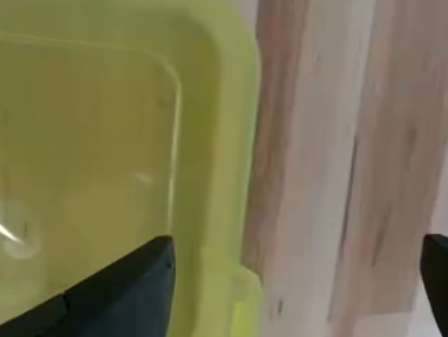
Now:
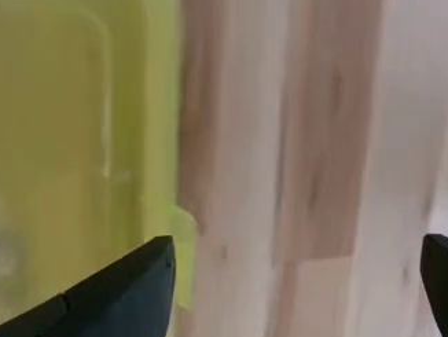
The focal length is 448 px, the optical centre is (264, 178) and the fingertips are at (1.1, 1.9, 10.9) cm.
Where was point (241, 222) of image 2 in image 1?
[301, 276]
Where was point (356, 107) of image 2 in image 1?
[429, 157]
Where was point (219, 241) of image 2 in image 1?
[276, 296]
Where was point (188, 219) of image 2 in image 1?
[252, 278]
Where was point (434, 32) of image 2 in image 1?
out of view
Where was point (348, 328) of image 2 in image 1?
out of view
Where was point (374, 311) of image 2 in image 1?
out of view
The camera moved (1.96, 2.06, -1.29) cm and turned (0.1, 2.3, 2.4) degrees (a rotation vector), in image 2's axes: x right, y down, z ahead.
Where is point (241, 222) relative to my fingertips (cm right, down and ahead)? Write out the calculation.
Match in image 1: (301, 276)
Lens distortion: small
With the camera's turn undone = (301, 276) rotated by (-0.1, -2.3, -2.4) degrees = (287, 275)
Shift in y = 275 - 222 = 53 px
Pixels from centre = 275 - 178 = 97 px
Depth = (focal length * move down - pixels from centre * move ahead) / shift = (448 * 2.06 - 97 * (-1.29)) / 53 = (922.88 - (-125.13)) / 53 = 1048.01 / 53 = 19.8 cm
Right of the camera = (x - centre x) * depth / focal length = (241 - 264) * 19.8 / 448 = -1.0 cm
Down from the camera = (y - centre y) * depth / focal length = (222 - 178) * 19.8 / 448 = 1.9 cm
Offset = (right, down, depth) - fingertips = (-1.0, 1.9, 19.8) - (1.1, 1.9, 10.9) = (-2.1, 0.0, 8.9) cm
Between the fingers? no
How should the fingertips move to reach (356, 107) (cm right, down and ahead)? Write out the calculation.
Match in image 1: (429, 157)
Lens distortion: small
With the camera's turn undone = (429, 157) rotated by (-0.1, -2.3, -2.4) degrees = (408, 152)
Shift in x = 408 - 356 = 52 px
Pixels from centre = 408 - 264 = 144 px
Depth = (focal length * move right - pixels from centre * move ahead) / shift = (448 * 1.96 - 144 * (-1.29)) / 52 = (878.08 - (-185.76)) / 52 = 1063.84 / 52 = 20.5 cm
Right of the camera = (x - centre x) * depth / focal length = (356 - 264) * 20.5 / 448 = 4.2 cm
Down from the camera = (y - centre y) * depth / focal length = (107 - 178) * 20.5 / 448 = -3.2 cm
Offset = (right, down, depth) - fingertips = (4.2, -3.2, 20.5) - (1.1, 1.9, 10.9) = (3.1, -5.1, 9.6) cm
Between the fingers? no
